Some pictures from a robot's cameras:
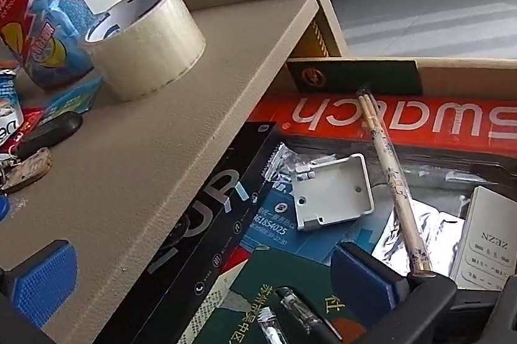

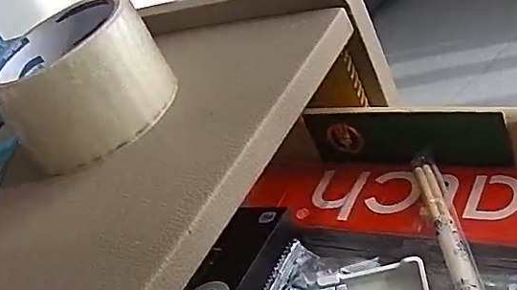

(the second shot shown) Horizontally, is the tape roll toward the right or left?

Left.

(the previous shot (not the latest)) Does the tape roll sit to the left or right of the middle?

Left.

